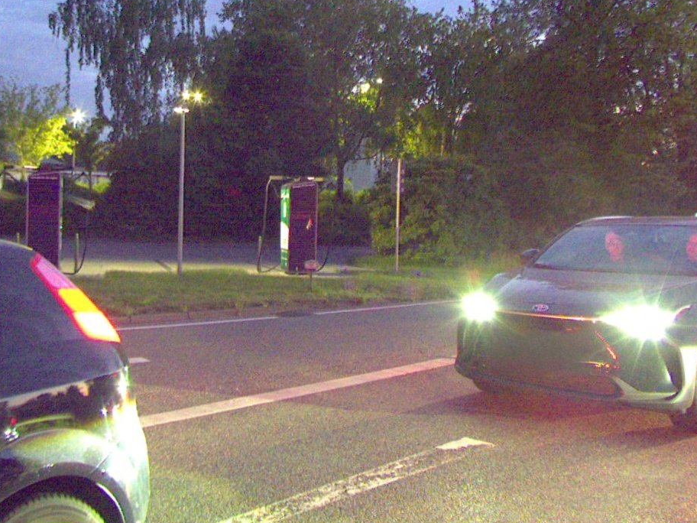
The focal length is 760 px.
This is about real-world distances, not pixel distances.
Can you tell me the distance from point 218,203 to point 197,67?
6222mm

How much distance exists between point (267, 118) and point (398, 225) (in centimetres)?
1834

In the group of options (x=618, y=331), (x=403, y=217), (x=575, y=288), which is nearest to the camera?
(x=618, y=331)

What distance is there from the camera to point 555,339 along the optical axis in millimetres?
6135

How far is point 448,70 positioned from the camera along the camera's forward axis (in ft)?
184

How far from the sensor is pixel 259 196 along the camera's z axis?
119 feet

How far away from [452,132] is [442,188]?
3412cm

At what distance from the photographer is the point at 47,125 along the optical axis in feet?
222

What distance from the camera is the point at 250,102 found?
39887mm

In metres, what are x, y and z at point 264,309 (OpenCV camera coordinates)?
(-1.37, 0.76, 12.44)

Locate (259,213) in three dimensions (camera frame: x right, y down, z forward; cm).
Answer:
(-434, -220, 3666)

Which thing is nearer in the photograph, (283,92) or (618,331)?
(618,331)

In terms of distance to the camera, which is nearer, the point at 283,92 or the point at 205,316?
the point at 205,316

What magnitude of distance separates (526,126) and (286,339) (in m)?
27.9

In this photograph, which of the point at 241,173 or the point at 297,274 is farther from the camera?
the point at 241,173

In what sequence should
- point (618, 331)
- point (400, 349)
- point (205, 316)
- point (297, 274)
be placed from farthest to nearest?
1. point (297, 274)
2. point (205, 316)
3. point (400, 349)
4. point (618, 331)

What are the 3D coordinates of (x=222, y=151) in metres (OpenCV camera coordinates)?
(-5.93, -5.02, 35.50)

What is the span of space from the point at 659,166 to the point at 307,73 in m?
15.5

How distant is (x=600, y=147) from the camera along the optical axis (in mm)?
32615

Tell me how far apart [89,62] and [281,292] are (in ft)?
82.0

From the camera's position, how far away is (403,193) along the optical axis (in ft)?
80.9

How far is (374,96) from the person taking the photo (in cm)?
4938

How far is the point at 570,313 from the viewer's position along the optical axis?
6.06 m
